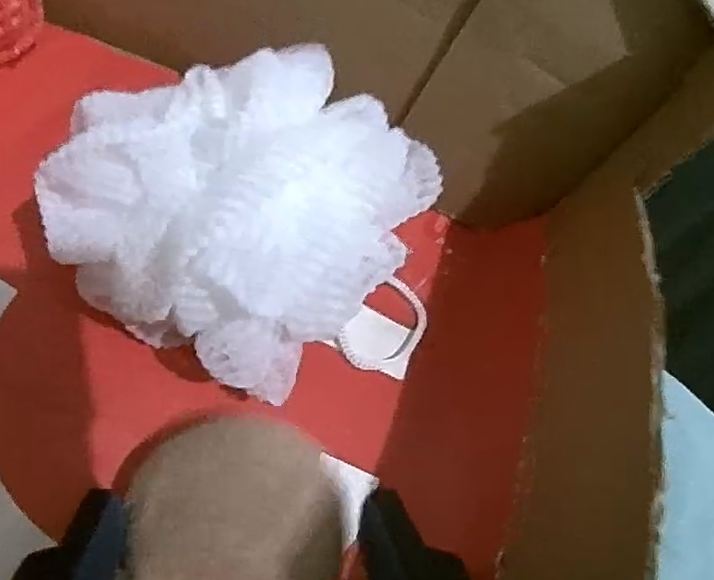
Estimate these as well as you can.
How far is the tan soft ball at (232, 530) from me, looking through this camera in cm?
approx. 11.1 cm
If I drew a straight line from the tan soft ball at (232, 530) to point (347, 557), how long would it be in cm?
approx. 4.2 cm
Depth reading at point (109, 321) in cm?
approx. 14.3 cm
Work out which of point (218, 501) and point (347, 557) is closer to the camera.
point (218, 501)
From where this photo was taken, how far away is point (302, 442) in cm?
approx. 13.3 cm
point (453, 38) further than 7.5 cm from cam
yep
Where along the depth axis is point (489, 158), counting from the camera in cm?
approx. 20.3 cm
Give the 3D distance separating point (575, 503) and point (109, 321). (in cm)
approx. 13.0 cm
